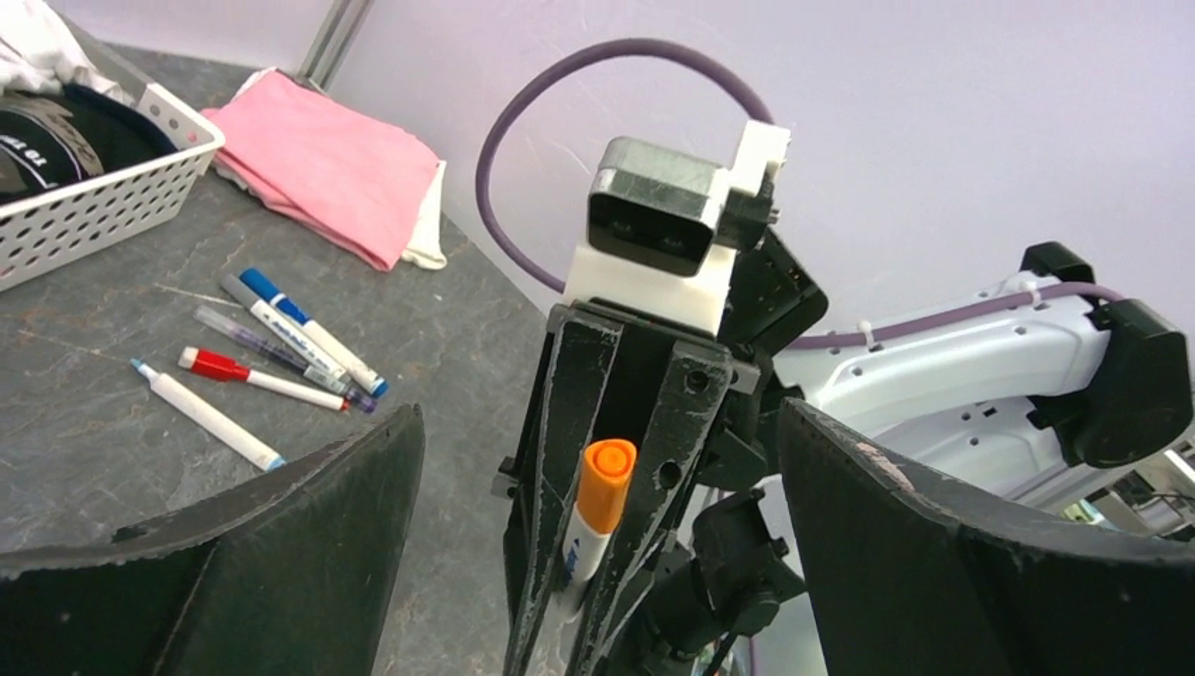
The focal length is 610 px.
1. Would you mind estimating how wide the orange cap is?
roughly 11 mm
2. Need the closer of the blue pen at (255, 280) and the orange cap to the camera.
It looks like the orange cap is nearer.
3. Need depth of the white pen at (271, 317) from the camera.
465 mm, roughly.
